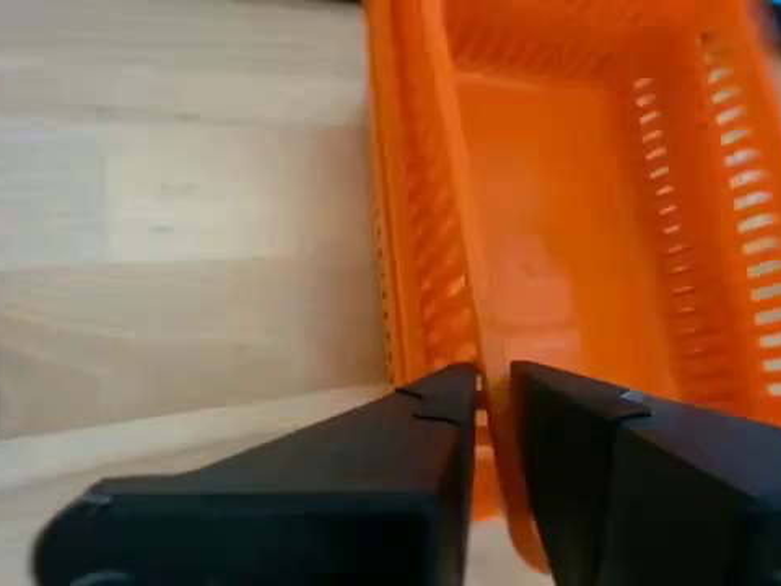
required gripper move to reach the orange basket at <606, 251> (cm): 5 to the right, 1 up, 9 forward
